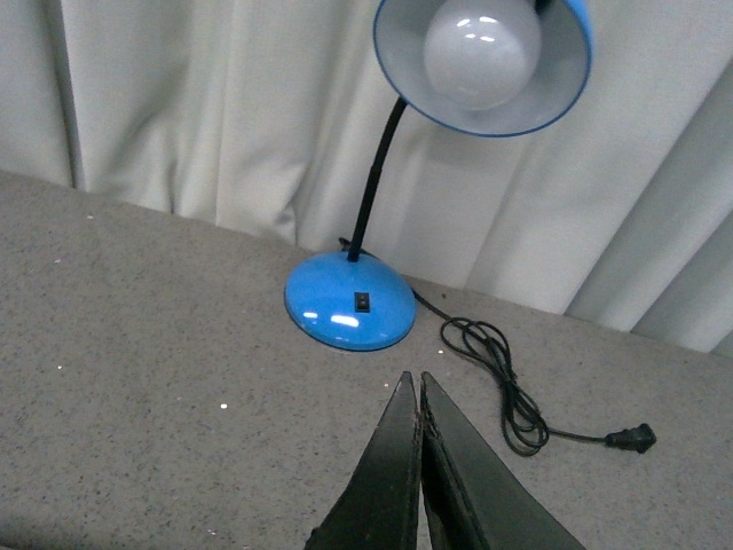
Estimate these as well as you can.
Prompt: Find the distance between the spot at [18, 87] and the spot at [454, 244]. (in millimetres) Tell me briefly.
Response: The distance of the spot at [18, 87] from the spot at [454, 244] is about 496 millimetres.

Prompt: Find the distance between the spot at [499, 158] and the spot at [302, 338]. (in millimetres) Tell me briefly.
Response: The distance of the spot at [499, 158] from the spot at [302, 338] is about 268 millimetres.

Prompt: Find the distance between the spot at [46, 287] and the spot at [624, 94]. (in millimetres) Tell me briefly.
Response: The distance of the spot at [46, 287] from the spot at [624, 94] is about 566 millimetres.

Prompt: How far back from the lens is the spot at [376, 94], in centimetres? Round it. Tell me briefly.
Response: Measured from the camera, the spot at [376, 94] is 44 centimetres away.

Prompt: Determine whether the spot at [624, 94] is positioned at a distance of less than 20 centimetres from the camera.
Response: no

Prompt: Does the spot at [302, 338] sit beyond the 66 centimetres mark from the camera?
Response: no

